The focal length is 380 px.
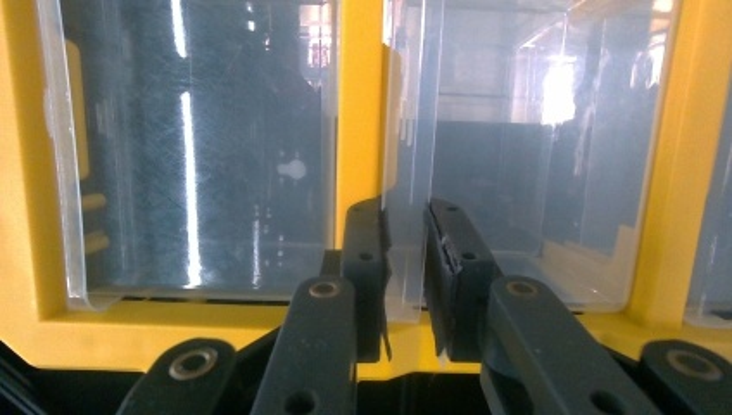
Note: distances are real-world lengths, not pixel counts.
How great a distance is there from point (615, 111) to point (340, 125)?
0.237 feet

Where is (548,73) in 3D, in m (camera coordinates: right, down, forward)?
(0.047, -0.035, 0.097)

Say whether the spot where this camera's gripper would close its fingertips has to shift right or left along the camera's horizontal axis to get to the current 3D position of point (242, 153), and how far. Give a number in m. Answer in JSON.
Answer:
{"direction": "left", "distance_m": 0.041}

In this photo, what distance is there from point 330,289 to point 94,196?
2.61 inches

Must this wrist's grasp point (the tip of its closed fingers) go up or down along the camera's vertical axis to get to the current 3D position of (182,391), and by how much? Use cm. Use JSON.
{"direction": "down", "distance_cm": 1.9}

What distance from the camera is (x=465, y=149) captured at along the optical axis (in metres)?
0.100

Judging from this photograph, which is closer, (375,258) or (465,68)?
(375,258)

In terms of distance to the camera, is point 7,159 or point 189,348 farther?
point 7,159

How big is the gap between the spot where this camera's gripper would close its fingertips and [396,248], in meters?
0.024

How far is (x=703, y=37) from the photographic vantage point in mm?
101

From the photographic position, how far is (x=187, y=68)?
0.091 meters

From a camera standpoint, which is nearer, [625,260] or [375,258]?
[375,258]

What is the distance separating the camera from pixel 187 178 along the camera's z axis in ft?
0.312

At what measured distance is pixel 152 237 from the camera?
0.315ft

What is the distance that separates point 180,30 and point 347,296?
0.249 feet

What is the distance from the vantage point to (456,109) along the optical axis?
9.8 centimetres

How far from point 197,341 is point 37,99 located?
0.087 metres

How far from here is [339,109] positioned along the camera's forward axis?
0.103m

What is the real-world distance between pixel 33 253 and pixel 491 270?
12.1 centimetres

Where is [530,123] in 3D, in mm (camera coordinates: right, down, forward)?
(44, -22, 99)

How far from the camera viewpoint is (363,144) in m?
0.092

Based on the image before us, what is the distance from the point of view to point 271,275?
98 mm

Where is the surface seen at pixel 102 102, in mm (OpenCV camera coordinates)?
(-64, -25, 90)

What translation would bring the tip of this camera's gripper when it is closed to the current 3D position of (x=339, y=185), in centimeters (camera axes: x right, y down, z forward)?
(-1.6, -1.3, -2.3)

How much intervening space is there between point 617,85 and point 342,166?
0.074 metres
